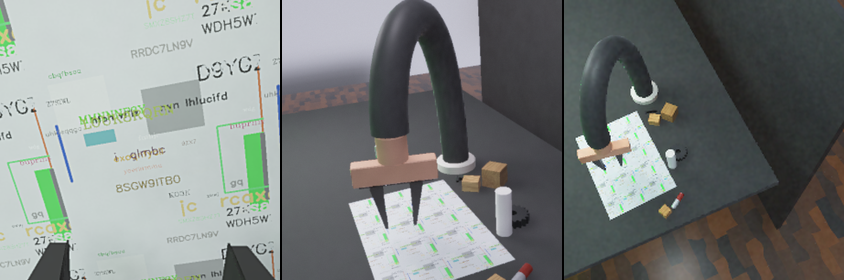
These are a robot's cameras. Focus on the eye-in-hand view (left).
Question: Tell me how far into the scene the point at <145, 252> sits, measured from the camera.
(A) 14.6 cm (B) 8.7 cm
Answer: (A)

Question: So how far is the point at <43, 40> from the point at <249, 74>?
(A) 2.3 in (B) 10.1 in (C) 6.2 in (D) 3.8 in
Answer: (A)

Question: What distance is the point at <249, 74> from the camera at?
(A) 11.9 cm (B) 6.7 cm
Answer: (A)

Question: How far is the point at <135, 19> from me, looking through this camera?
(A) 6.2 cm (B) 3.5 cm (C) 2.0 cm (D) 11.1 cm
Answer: (D)

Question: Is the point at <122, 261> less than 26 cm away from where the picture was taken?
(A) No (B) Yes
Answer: (B)

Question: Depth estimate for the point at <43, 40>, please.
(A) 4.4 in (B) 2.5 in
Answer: (A)

